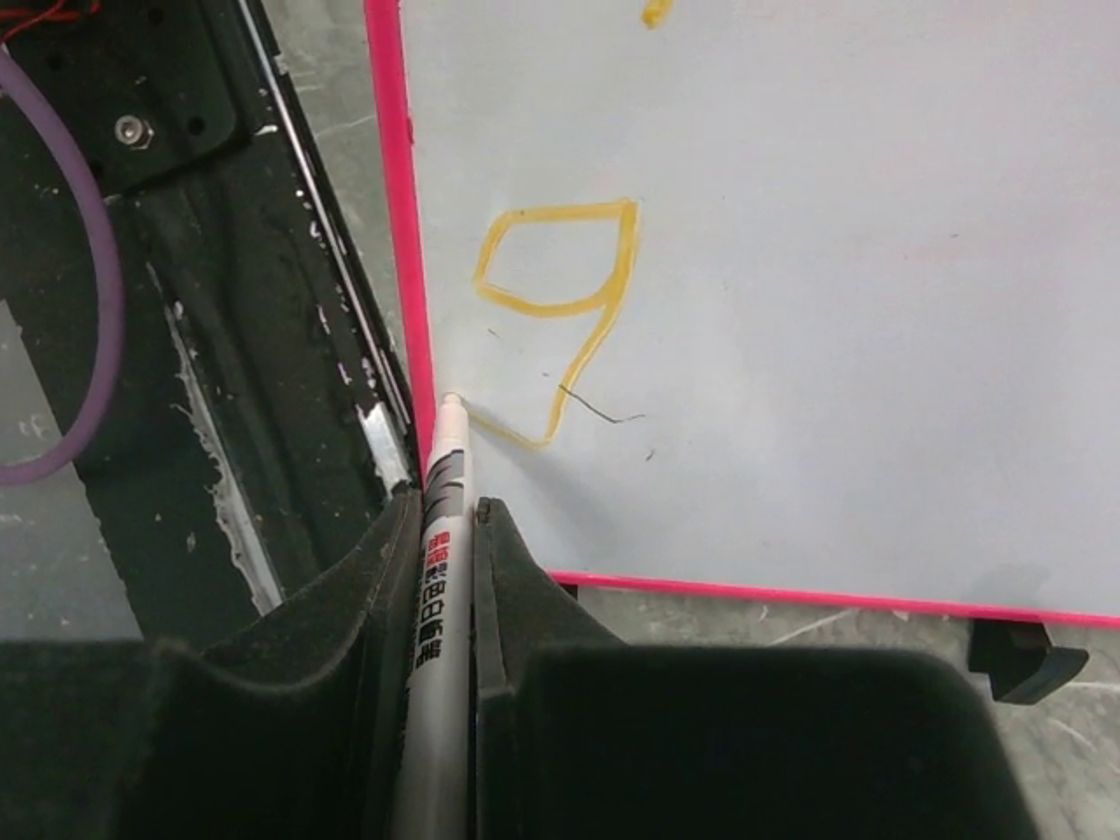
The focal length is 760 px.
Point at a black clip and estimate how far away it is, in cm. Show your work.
Position in the image: (1029, 669)
Edges: (968, 659), (1081, 667)
Size in pixels = √((1081 - 968)² + (667 - 659)²) = 113 px
Physical size ≈ 3.5 cm
Depth = focal length · physical size / size in pixels = 760 · 3.5 / 113 = 23.5 cm
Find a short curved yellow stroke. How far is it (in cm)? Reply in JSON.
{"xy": [616, 210], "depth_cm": 14.1}
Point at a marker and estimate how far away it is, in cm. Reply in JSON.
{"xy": [436, 725], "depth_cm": 9.0}
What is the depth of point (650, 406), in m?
0.181
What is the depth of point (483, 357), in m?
0.173
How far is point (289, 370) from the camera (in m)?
0.273
